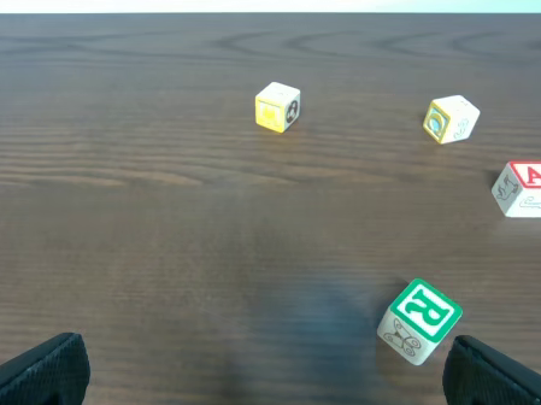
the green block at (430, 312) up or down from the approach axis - down
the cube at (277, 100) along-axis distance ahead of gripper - 28cm
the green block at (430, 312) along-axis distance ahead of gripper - 9cm
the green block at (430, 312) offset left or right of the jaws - 9cm right
